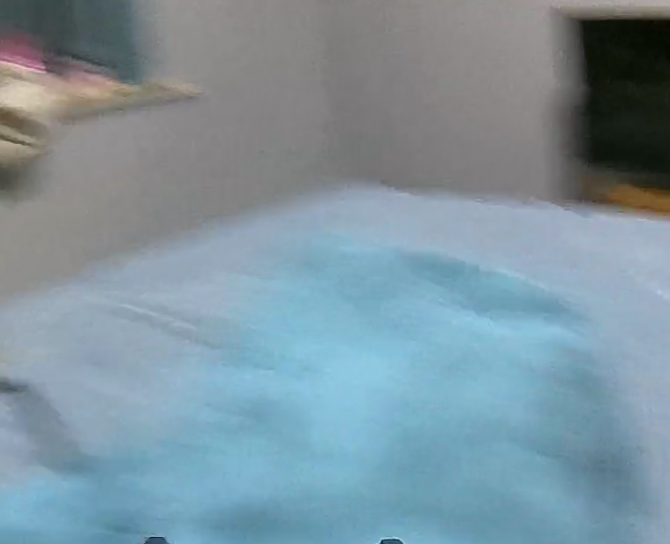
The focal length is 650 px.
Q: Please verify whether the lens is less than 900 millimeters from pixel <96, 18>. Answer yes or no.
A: No
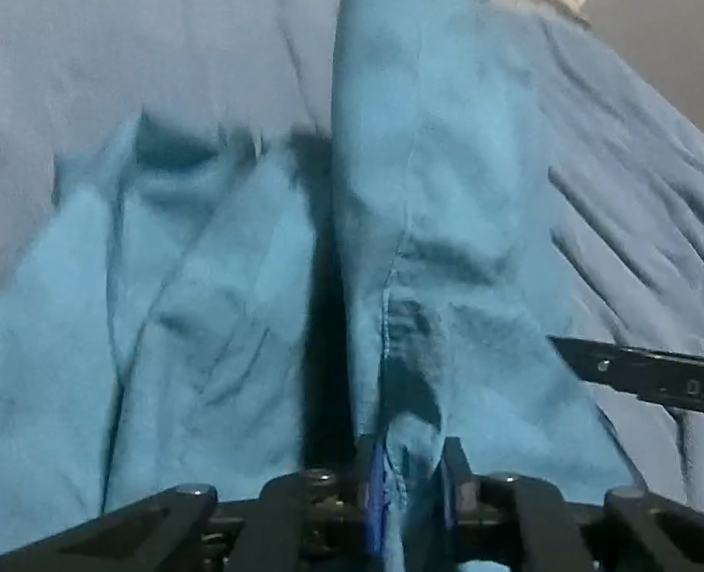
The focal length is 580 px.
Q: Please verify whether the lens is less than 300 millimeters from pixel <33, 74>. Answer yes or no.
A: No
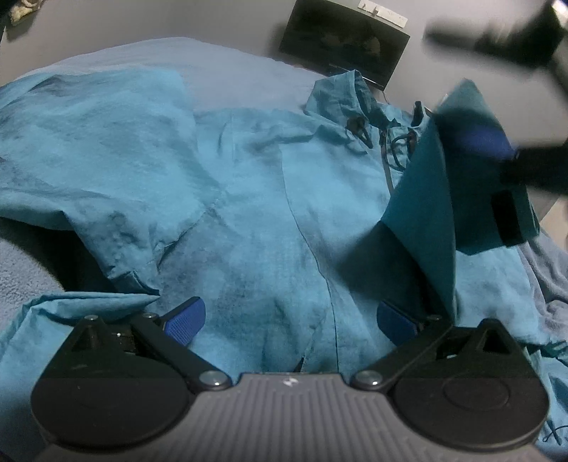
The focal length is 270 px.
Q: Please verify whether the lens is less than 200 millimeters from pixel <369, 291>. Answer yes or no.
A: No
